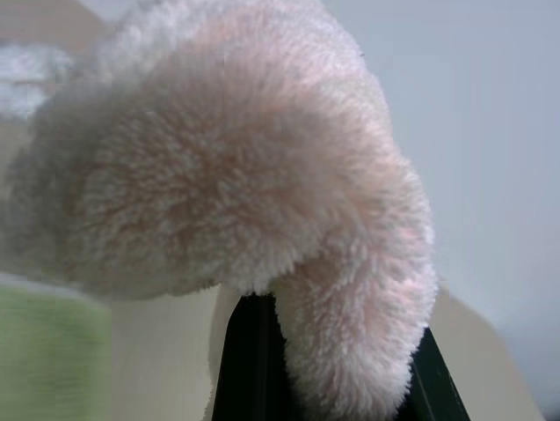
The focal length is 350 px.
- I'd like the distance from the camera to pixel <106, 94>.
- 6.9 centimetres
- I'd like the distance from the camera to pixel <109, 278>.
- 6.0 centimetres
- I'd like the distance from the camera to pixel <388, 300>.
- 5.4 centimetres
